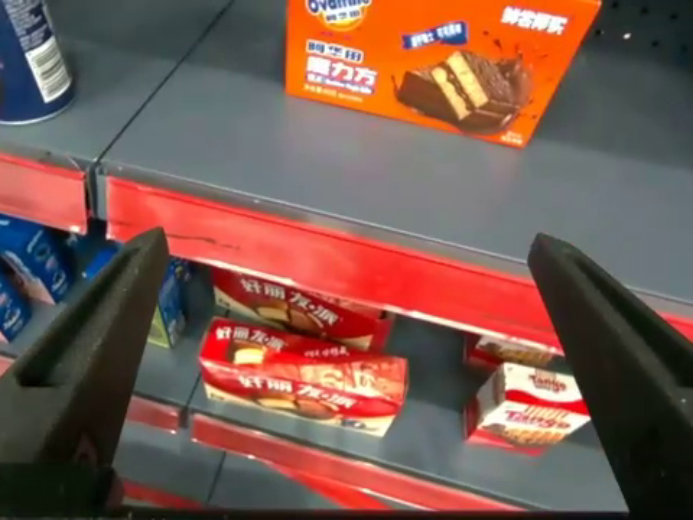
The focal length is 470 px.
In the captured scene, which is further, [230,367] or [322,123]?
[230,367]

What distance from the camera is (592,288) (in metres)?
0.103

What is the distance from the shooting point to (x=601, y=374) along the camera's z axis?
0.316ft

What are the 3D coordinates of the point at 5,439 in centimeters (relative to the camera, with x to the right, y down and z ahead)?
(-4.8, 2.5, 6.4)

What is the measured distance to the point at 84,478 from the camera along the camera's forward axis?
6.1 centimetres

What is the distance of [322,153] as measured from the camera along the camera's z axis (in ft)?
1.007

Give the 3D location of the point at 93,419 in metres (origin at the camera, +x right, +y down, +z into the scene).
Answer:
(-0.043, 0.027, 0.078)

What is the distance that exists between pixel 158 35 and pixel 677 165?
1.330 ft

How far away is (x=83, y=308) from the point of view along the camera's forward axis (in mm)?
88

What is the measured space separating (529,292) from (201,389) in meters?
0.475

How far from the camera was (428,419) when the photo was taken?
0.627m

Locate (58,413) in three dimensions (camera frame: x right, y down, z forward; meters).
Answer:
(-0.043, 0.023, 0.068)

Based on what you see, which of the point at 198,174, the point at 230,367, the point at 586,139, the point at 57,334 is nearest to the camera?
the point at 57,334

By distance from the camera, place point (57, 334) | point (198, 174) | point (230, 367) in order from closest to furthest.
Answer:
point (57, 334)
point (198, 174)
point (230, 367)

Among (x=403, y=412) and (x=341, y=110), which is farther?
(x=403, y=412)

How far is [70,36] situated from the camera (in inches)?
13.90

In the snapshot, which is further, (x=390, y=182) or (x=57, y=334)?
(x=390, y=182)

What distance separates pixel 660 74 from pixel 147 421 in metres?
0.698

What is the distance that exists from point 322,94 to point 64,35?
0.686 ft

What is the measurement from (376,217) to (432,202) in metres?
0.039

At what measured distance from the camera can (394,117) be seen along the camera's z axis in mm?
336

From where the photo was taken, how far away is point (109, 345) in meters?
0.085

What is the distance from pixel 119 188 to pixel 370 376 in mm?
358
